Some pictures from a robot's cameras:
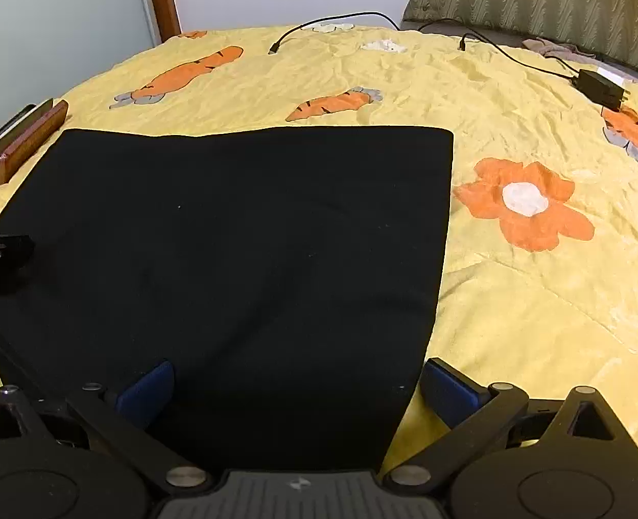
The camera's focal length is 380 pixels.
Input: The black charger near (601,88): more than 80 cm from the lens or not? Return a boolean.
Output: false
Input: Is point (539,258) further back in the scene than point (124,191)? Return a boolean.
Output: false
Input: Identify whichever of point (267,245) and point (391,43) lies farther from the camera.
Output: point (391,43)
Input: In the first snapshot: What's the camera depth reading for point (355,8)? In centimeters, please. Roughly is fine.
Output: roughly 91 cm
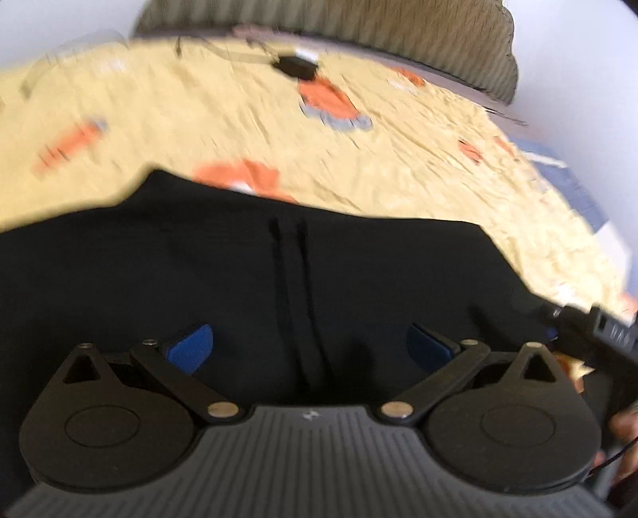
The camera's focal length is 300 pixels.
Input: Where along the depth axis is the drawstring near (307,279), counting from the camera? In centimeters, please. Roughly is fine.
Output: roughly 19 cm
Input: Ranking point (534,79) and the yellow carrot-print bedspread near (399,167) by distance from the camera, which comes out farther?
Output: point (534,79)
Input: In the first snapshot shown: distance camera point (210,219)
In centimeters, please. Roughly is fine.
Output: roughly 20 cm
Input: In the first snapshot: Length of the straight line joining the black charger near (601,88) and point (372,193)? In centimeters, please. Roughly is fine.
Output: roughly 43 cm
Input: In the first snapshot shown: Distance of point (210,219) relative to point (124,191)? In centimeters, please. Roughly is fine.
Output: roughly 7 cm
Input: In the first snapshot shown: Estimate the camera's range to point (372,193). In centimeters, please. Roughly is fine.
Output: roughly 21 cm
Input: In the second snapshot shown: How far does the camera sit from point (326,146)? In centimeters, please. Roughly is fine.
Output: roughly 31 cm
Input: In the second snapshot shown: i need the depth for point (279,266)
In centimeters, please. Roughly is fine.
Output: roughly 19 cm
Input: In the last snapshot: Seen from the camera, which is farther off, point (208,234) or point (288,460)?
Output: point (208,234)
